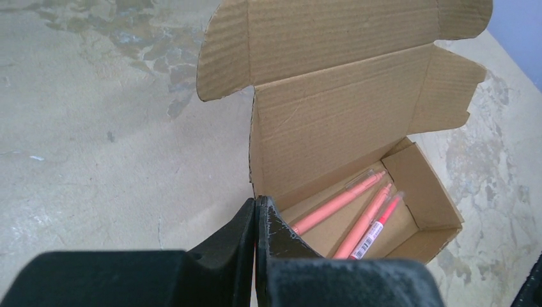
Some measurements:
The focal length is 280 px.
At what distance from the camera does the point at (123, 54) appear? about 26.6 centimeters
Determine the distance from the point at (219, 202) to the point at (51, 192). about 12.9 centimeters
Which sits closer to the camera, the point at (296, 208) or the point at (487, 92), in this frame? the point at (296, 208)
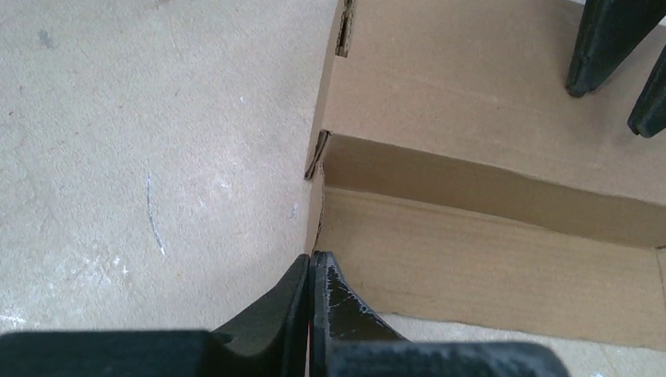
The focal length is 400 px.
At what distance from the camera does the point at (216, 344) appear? about 3.5 centimeters
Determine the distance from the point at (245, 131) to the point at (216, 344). about 15.4 centimeters
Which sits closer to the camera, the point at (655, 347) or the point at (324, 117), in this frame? the point at (324, 117)
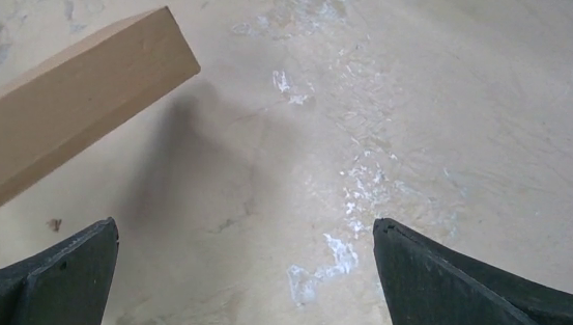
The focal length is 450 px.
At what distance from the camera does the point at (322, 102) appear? about 38.2 centimeters
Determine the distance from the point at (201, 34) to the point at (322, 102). about 16.1 centimeters
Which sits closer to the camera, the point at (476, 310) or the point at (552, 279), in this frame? the point at (476, 310)
